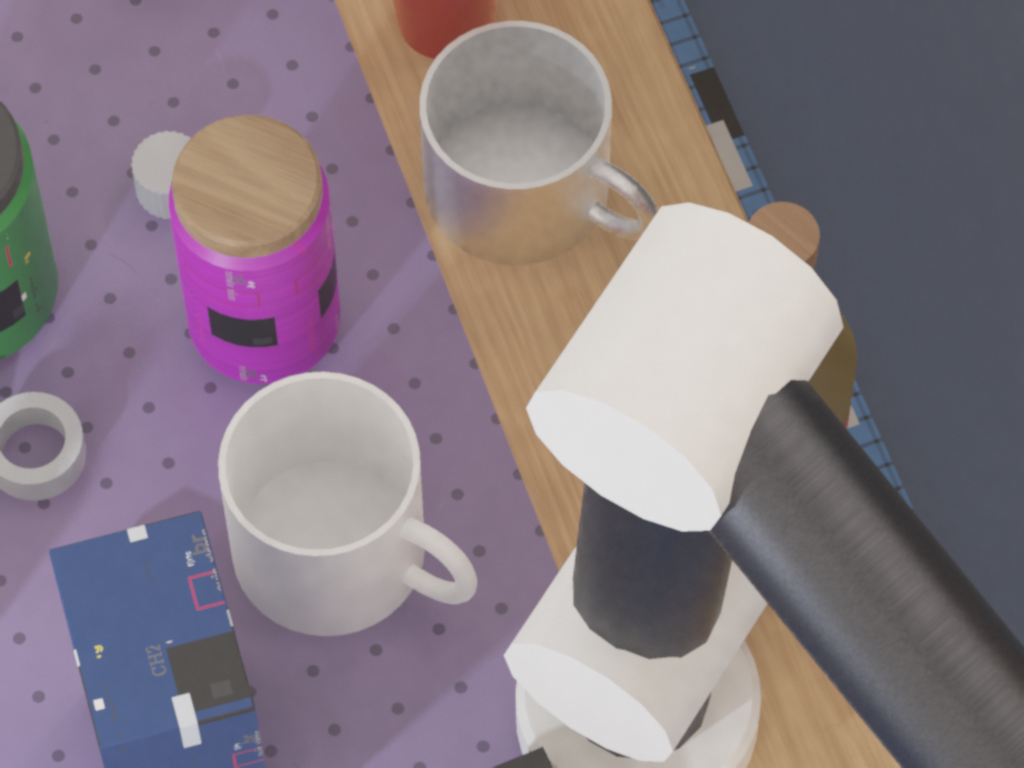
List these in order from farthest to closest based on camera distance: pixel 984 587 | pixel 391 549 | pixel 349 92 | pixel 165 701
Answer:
pixel 984 587
pixel 349 92
pixel 391 549
pixel 165 701

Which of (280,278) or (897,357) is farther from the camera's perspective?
(897,357)

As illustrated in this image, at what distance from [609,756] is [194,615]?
22.4 centimetres

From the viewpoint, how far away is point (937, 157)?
100.67 inches

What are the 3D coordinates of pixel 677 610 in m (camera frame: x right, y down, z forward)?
(0.069, 0.094, 1.808)

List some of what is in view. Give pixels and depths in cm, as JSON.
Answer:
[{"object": "jar", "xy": [255, 249], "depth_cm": 196.2}, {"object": "mug", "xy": [330, 495], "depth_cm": 205.9}]

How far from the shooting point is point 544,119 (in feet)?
7.044

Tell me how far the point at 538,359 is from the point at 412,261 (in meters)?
0.081

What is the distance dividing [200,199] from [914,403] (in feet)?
3.084

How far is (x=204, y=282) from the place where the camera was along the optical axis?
199.9cm

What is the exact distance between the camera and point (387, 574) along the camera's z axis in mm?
1995

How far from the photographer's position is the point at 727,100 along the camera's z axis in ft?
9.997

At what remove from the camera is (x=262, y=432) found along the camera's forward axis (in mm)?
2012

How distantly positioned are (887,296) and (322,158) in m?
0.729

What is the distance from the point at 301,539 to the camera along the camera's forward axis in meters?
2.050

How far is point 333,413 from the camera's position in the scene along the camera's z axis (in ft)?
6.622

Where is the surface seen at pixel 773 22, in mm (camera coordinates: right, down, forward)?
(171, -236, 2843)

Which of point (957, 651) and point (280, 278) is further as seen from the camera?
point (280, 278)
